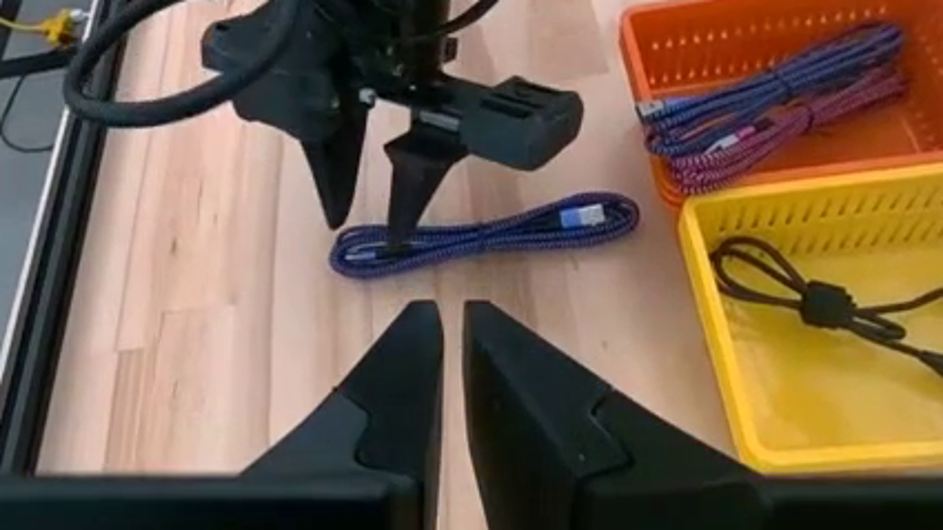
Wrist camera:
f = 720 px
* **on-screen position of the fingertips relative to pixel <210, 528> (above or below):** above
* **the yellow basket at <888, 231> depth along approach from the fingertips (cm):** 20.4
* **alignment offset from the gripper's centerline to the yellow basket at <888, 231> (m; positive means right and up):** (0.215, -0.063)
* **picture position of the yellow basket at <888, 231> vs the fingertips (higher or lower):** higher
